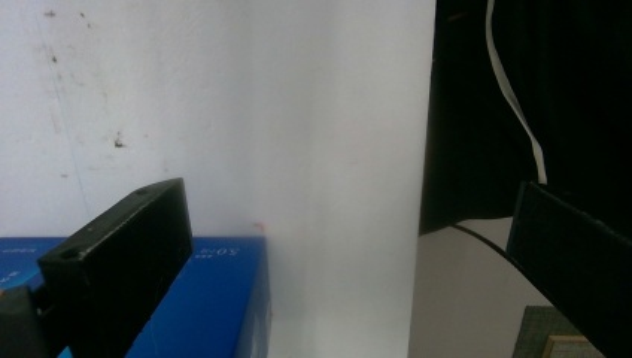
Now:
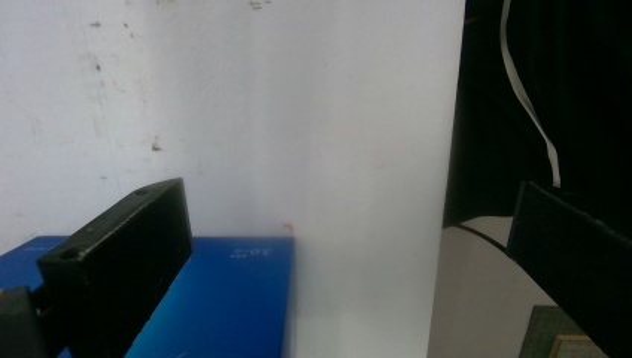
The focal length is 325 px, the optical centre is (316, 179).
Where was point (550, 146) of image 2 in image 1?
[536, 144]
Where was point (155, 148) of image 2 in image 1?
[118, 144]
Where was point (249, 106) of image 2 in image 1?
[215, 100]
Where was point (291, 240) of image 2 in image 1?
[262, 240]
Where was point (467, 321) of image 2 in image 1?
[461, 323]
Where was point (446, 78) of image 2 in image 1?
[420, 70]
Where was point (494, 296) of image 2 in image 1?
[488, 297]
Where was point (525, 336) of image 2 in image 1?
[520, 337]
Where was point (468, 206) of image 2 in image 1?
[452, 205]
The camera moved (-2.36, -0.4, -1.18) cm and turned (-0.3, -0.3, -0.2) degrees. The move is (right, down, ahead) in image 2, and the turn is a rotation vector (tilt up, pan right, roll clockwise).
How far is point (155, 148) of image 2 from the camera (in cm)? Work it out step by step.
In image 1: (118, 144)
Lens distortion: small
With the camera's turn undone = (118, 144) rotated by (0.3, 0.3, 0.2) degrees = (120, 142)
Parallax in x = 120 − 155 = -35 px
Pixels from centre = 120 − 316 = -196 px
Depth = (focal length × move right − pixels from centre × move ahead) / parallax = (325 × (-2.36) − (-196) × (-1.18)) / (-35) = (-767 − 231.28) / (-35) = -998.28 / (-35) = 28.5 cm
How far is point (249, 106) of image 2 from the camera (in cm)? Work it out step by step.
In image 1: (215, 100)
Lens distortion: small
With the camera's turn undone = (215, 100) rotated by (0.3, 0.3, 0.2) degrees = (217, 98)
Parallax in x = 217 − 249 = -32 px
Pixels from centre = 217 − 316 = -99 px
Depth = (focal length × move right − pixels from centre × move ahead) / parallax = (325 × (-2.36) − (-99) × (-1.18)) / (-32) = (-767 − 116.82) / (-32) = -883.82 / (-32) = 27.6 cm
